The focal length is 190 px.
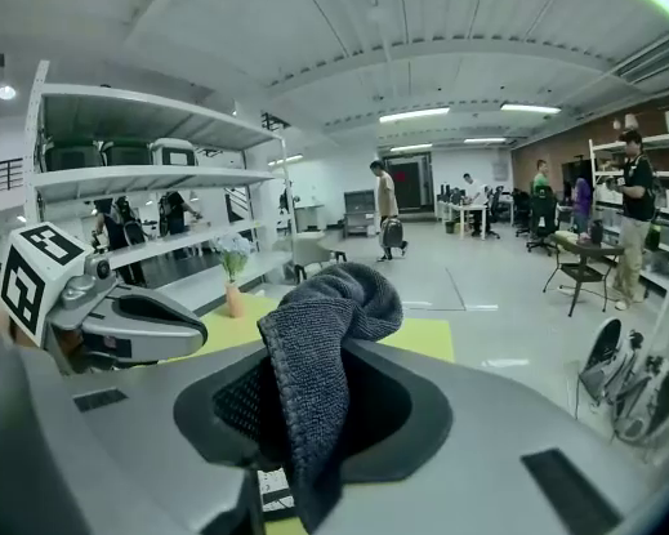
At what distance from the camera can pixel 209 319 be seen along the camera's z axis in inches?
25.29

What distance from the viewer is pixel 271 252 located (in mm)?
2228

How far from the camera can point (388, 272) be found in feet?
9.59

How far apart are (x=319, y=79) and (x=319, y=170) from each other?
3.08 meters

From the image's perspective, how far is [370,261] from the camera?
3.41m

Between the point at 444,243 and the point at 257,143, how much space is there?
158.34 inches

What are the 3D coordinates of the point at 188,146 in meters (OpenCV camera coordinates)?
(-0.984, -0.807, 0.954)

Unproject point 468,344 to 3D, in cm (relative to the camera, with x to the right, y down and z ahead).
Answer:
(106.9, 63.4, 139.3)

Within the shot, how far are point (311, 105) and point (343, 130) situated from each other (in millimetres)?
1134

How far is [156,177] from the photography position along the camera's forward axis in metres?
0.77

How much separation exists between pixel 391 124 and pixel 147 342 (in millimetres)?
5399

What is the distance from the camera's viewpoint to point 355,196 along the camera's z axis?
16.347 feet

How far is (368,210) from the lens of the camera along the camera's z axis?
504.6 centimetres

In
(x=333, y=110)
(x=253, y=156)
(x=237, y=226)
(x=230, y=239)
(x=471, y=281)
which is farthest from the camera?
(x=333, y=110)

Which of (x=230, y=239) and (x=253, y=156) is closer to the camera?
(x=230, y=239)

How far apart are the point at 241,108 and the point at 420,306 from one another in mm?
3079

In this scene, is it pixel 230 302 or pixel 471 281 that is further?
pixel 471 281

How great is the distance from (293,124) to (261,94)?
1027 millimetres

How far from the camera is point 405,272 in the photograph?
9.397ft

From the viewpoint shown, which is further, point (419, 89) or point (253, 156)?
point (419, 89)

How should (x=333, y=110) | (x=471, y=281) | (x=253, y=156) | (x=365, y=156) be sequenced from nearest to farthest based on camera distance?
(x=253, y=156), (x=471, y=281), (x=333, y=110), (x=365, y=156)

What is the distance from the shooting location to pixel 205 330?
0.513 ft

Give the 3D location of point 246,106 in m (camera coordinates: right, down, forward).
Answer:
(-1.055, -1.976, 1.773)
